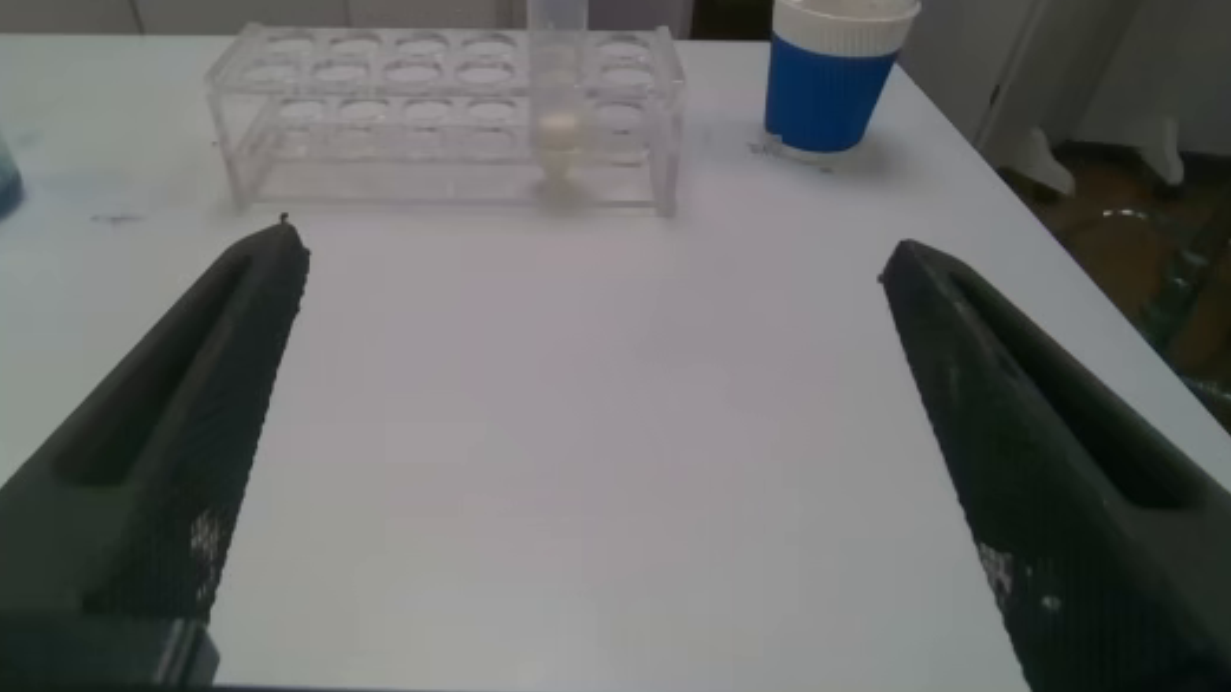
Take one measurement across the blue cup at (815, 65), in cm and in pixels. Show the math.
Physical size ≈ 6.3 cm
Endpoints: (771, 62), (889, 70)
Apparent size = √((889 − 771)² + (70 − 62)²) = 118 px
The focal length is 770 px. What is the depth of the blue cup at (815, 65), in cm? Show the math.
Distance from the camera = focal length × physical size / apparent size = 770 × 6.3 / 118 = 41.1 cm
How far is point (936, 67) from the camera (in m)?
1.53
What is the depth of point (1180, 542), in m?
0.07
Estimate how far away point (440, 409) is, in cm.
30.7
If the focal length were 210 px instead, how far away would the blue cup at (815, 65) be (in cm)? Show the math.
Distance from the camera = focal length × physical size / apparent size = 210 × 6.3 / 118 = 11.2 cm
